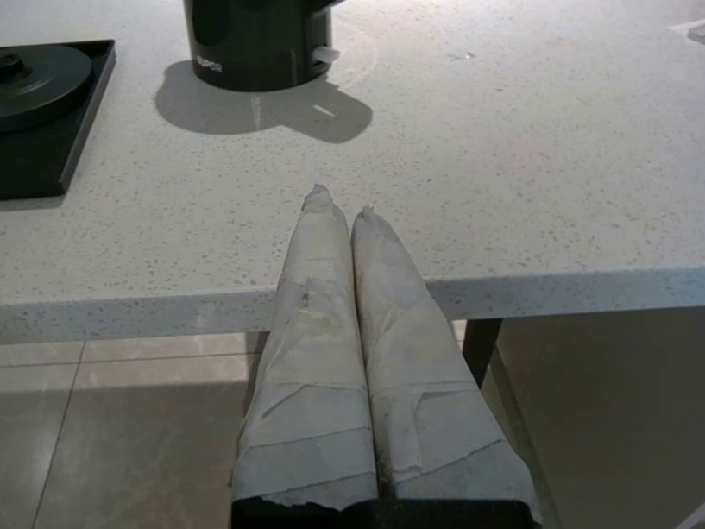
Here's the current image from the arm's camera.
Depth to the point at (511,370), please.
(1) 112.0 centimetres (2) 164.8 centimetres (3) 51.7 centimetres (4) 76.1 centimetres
1

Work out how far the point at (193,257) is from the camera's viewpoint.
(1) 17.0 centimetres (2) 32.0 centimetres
2

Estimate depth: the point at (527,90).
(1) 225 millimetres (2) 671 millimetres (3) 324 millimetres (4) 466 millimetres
4

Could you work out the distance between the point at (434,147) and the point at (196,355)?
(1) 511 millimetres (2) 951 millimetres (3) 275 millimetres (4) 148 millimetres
2

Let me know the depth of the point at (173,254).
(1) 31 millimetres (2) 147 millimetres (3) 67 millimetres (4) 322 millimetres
4

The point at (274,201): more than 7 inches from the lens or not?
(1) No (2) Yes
2

